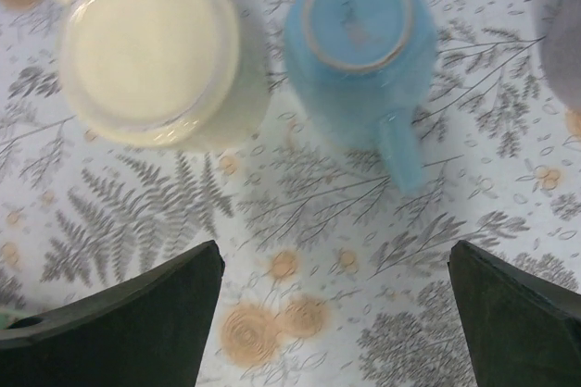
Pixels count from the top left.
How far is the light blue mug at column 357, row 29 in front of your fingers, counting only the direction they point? 3.1 in
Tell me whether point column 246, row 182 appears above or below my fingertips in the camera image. Above
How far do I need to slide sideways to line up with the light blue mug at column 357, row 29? Right by 0.4 in
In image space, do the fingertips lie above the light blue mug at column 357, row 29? No
